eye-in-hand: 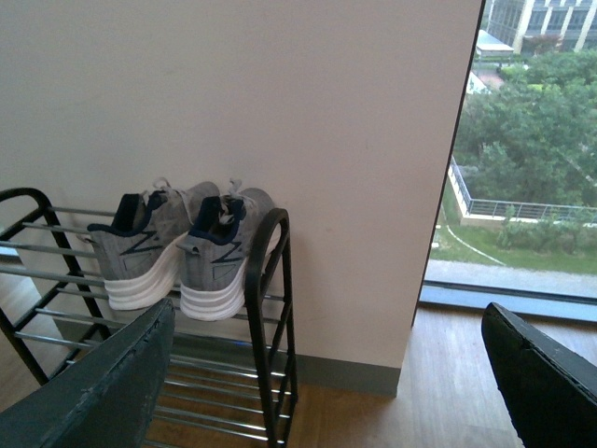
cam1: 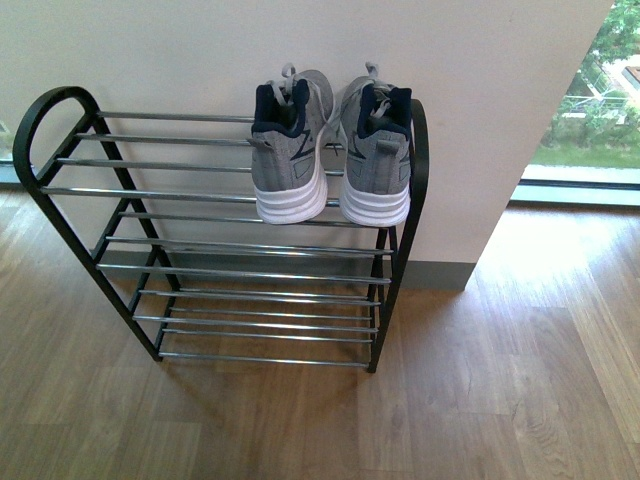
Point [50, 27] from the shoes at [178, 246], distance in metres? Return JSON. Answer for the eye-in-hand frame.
{"value_m": 0.417}
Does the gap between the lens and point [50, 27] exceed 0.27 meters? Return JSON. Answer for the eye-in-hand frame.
{"value": true}
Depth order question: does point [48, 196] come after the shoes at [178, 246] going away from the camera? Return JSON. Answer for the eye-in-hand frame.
{"value": true}
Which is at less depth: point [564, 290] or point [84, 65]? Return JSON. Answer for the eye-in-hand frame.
{"value": "point [84, 65]"}
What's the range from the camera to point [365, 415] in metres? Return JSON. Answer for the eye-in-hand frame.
{"value_m": 0.885}
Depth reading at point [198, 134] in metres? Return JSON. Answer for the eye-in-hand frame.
{"value_m": 0.596}
